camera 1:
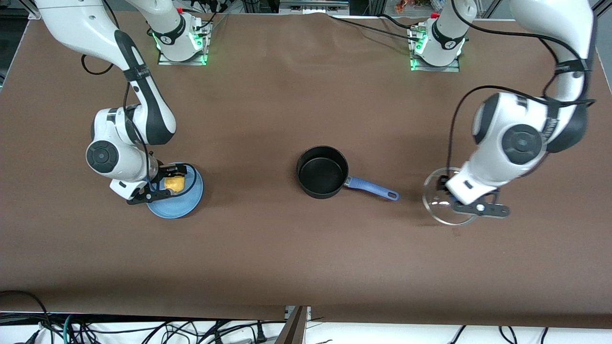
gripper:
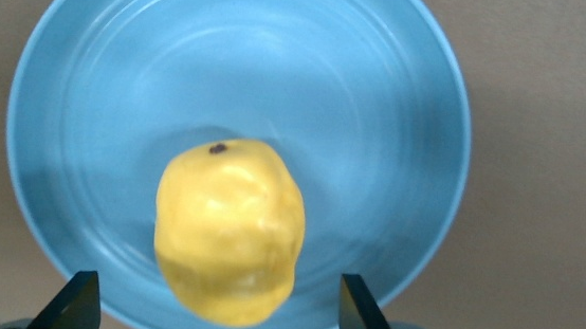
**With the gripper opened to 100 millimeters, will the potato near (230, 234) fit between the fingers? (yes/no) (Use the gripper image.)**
yes

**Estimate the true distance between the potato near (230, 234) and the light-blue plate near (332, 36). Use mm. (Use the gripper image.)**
around 94 millimeters

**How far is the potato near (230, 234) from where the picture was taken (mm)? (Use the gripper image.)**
around 154 millimeters

